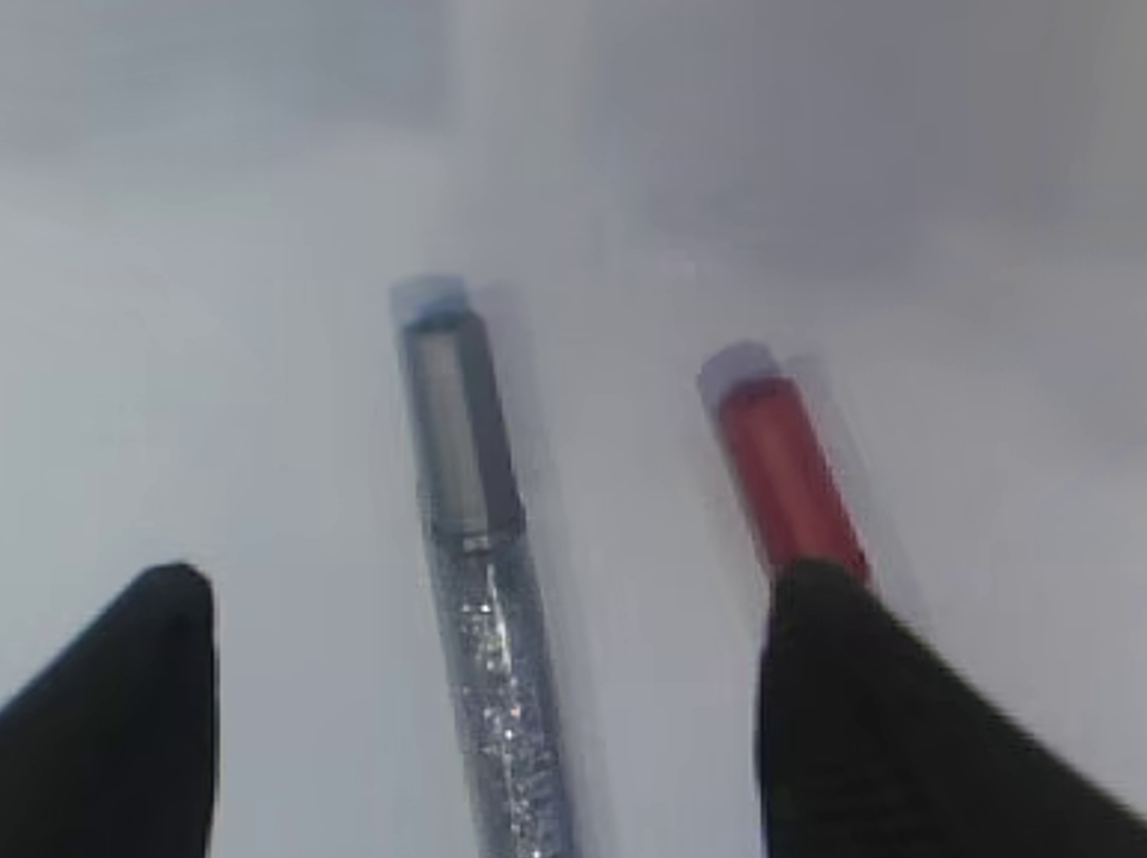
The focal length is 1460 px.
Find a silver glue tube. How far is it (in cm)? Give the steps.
Pixel: (500, 684)
Endpoints: (453, 685), (547, 669)
Span in the image = sqrt((547 - 453)**2 + (685 - 669)**2) = 95 px
True span ~ 1.4 cm
Distance from the camera = focal length * true span / span in the image = 1460 * 1.4 / 95 = 21.5 cm
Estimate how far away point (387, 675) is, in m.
0.221
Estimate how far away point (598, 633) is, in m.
0.225
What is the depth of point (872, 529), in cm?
22.8
